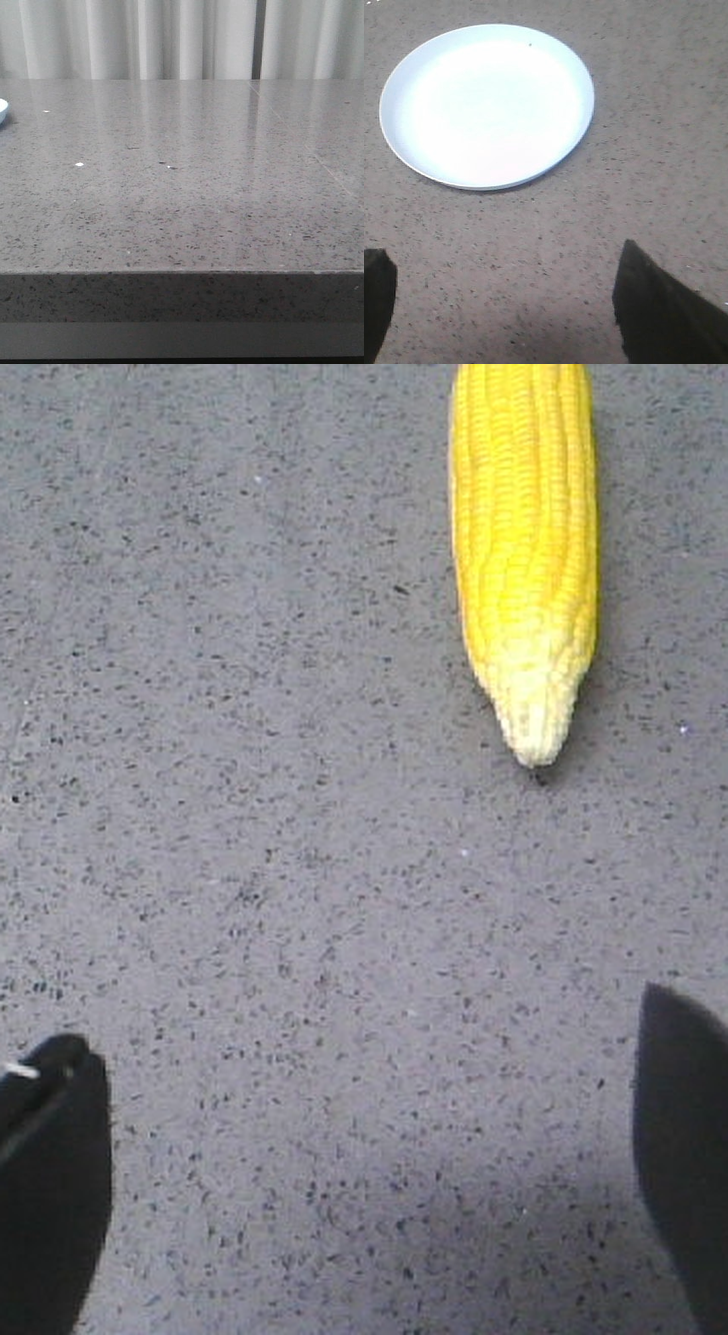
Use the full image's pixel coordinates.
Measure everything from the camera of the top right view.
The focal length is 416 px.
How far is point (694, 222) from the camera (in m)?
0.30
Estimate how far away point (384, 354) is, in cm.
27.2
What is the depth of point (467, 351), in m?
0.27
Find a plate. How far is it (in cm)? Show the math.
Position in the image: (488, 104)
Edges: (379, 107), (593, 107)
Span in the image = 593 − 379 = 214 px
Real span ≈ 18.3 cm
Distance = focal length × real span / span in the image = 416 × 18.3 / 214 = 35.6 cm
